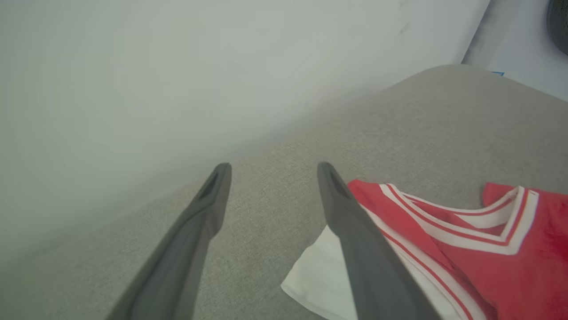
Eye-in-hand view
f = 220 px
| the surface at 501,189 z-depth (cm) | 25.6 |
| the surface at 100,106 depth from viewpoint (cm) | 34.6 |
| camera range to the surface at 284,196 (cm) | 28.1 |
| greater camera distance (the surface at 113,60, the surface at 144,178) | surface at 144,178 |
